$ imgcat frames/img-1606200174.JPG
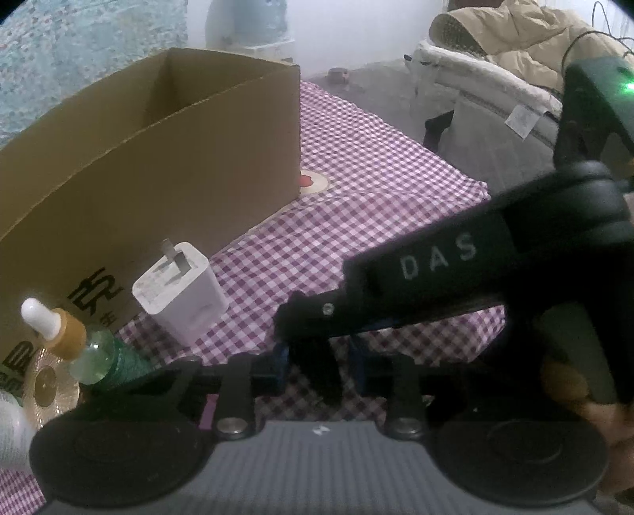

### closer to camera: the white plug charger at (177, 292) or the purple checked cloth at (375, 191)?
white plug charger

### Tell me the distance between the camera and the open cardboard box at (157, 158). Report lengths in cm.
13.3

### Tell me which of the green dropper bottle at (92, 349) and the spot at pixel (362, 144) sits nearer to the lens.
green dropper bottle at (92, 349)

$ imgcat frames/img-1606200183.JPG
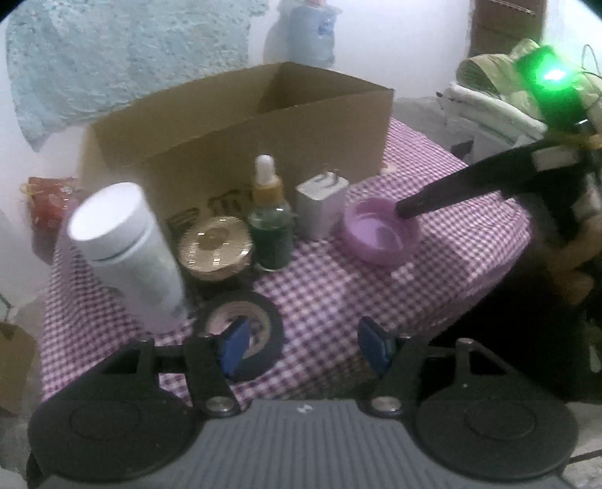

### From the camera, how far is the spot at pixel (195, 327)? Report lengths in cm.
22.8

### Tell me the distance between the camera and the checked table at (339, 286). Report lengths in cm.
26.1

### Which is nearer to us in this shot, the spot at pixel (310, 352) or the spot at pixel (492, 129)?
spot at pixel (310, 352)

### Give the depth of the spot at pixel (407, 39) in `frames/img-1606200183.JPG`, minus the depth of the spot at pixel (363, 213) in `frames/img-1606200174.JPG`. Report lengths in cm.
138.2

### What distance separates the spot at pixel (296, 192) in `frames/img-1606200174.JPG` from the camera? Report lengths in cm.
26.1

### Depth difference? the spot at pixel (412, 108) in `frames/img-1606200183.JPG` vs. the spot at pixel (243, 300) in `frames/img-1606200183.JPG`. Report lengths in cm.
176.1

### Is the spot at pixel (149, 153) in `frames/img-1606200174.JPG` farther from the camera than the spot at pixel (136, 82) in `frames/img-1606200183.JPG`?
no

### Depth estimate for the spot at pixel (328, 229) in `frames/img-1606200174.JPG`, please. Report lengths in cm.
24.7

